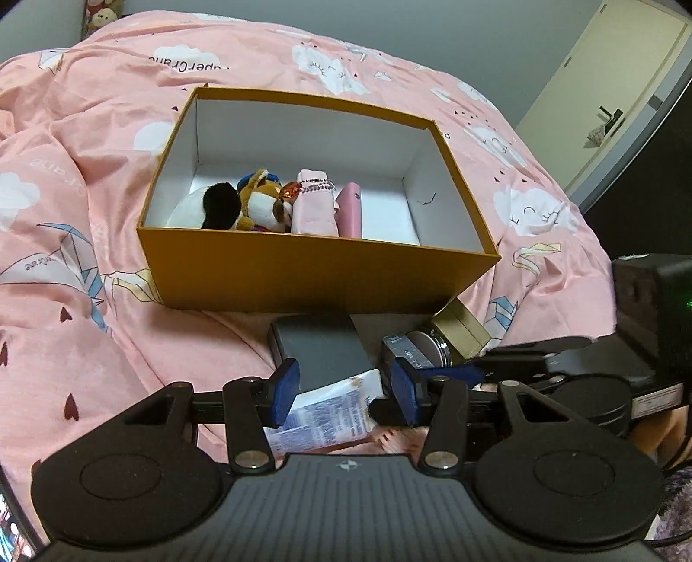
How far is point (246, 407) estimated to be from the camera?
0.271 ft

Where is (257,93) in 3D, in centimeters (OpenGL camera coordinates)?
(-9.9, 21.0, -28.8)

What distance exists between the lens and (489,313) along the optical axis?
0.359 metres

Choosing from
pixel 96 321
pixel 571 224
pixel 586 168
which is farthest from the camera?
pixel 586 168

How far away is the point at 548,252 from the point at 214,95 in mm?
430

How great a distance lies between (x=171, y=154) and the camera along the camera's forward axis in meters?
0.230

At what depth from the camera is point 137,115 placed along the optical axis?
288mm

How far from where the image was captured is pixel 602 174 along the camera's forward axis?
1.391m

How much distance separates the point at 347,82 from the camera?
0.655 metres

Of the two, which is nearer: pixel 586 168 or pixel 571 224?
pixel 571 224

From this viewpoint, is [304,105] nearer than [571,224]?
Yes

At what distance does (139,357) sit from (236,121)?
26.4cm

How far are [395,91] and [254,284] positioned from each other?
781 mm

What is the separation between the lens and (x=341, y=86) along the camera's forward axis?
0.636 meters

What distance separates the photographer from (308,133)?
350 millimetres

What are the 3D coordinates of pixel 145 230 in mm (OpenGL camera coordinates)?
(-130, 39, -173)

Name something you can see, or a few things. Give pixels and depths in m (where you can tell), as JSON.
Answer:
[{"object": "round tin", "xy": [426, 348]}, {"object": "plush toy", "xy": [260, 201], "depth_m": 0.269}, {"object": "gold box", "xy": [463, 327], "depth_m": 0.299}, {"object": "door", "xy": [606, 95]}, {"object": "pink pouch", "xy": [314, 203], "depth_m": 0.268}, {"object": "pink case", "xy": [350, 210], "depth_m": 0.289}]

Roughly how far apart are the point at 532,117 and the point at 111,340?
2.533 metres
